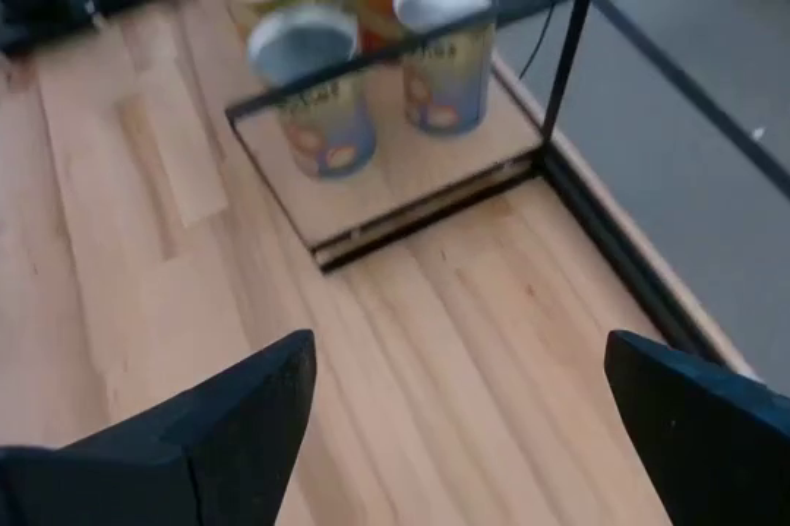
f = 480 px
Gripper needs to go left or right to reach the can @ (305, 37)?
Left

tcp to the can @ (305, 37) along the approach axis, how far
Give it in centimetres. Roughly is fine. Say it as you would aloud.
Twenty-four centimetres

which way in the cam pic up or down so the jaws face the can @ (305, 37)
Up

